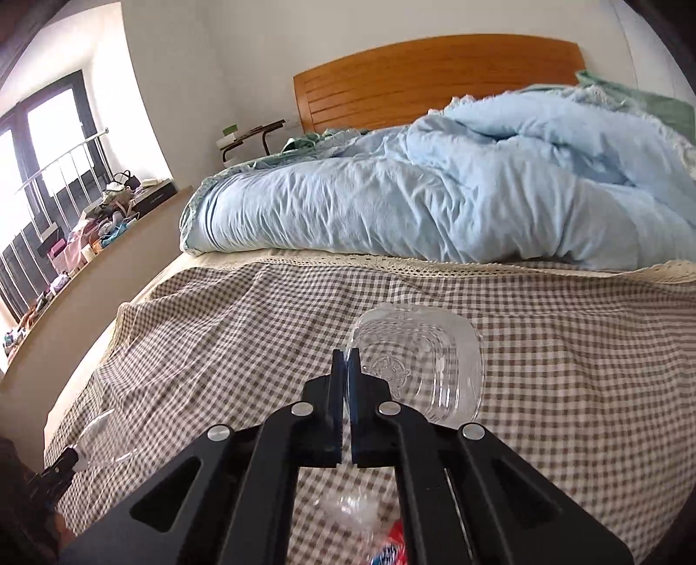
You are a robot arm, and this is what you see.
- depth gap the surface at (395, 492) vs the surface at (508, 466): 13.1 cm.
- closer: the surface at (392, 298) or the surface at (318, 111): The surface at (392, 298).
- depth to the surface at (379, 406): 8.0 cm.
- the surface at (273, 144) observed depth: 145.3 cm.
